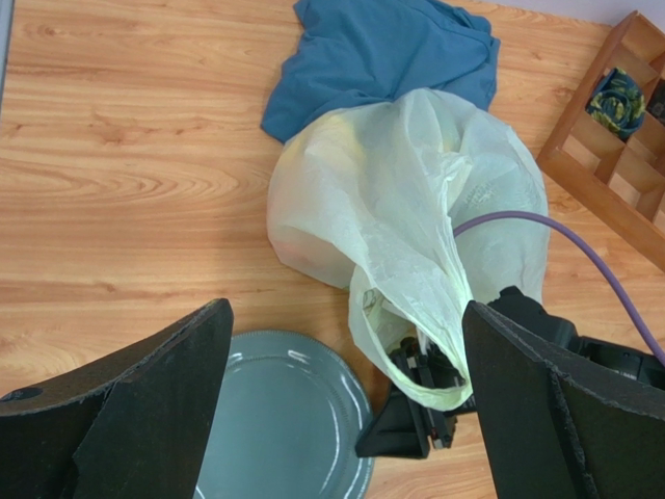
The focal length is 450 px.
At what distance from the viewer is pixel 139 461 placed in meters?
0.09

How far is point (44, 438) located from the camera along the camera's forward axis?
59 mm

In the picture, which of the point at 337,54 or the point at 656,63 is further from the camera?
the point at 656,63

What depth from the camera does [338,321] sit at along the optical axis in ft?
1.65

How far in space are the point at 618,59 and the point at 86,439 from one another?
33.57 inches

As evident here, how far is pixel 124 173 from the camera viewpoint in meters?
0.49

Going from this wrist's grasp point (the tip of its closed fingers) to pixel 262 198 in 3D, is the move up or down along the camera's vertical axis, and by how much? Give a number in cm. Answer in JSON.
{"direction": "up", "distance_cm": 7.9}

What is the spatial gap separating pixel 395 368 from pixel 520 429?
267mm

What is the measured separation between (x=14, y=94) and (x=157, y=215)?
0.652 feet

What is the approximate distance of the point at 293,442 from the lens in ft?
1.49

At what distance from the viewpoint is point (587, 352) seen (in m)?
0.36

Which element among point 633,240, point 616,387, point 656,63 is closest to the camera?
point 616,387

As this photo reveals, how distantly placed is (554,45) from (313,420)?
680mm

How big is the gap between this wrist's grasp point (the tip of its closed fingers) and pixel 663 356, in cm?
31.6

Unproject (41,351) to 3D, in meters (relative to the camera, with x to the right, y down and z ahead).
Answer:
(-0.273, 0.096, 0.428)

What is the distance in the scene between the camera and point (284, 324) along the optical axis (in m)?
0.49

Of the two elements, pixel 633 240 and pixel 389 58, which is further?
pixel 633 240

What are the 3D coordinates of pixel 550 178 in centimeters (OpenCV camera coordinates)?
(31.4, -10.3, 63.3)

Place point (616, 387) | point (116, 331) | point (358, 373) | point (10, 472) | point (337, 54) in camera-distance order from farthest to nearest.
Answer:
point (337, 54) → point (358, 373) → point (116, 331) → point (616, 387) → point (10, 472)

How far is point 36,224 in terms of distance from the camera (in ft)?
1.50

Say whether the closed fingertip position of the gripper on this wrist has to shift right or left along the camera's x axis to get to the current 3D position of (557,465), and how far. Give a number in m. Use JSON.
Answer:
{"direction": "right", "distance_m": 0.037}

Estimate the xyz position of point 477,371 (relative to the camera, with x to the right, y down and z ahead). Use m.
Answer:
(0.043, 0.036, 0.130)

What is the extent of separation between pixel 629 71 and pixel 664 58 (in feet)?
0.26

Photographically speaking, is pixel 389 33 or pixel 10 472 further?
pixel 389 33

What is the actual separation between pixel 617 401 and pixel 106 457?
0.08 meters

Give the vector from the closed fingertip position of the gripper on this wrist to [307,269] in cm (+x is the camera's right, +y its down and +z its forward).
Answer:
(-3.1, 0.1, 32.2)

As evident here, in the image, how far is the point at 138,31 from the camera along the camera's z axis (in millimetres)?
543
